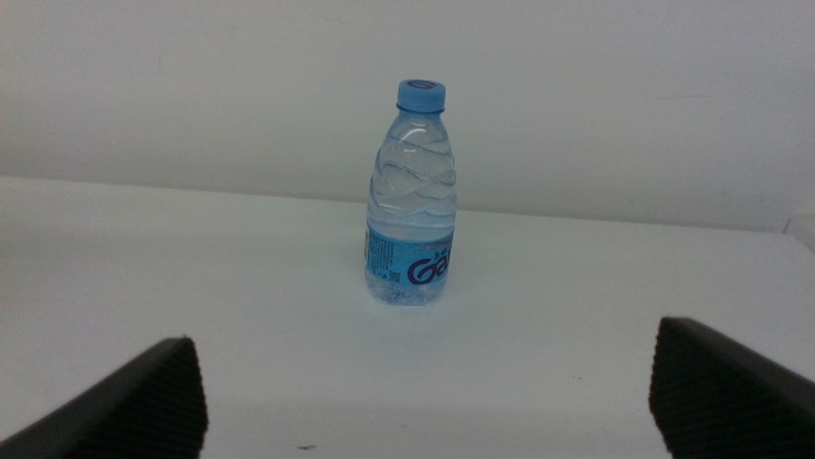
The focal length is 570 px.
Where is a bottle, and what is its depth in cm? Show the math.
Location: (411, 191)
Endpoints: (370, 188), (456, 196)
Apparent size = sqrt((456 - 370)^2 + (196 - 188)^2) = 86 px
True size: about 6.0 cm
Depth = focal length * true size / apparent size = 570 * 6.0 / 86 = 39.8 cm
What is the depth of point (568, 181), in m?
0.646
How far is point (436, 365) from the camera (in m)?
0.394
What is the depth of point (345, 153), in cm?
62.8
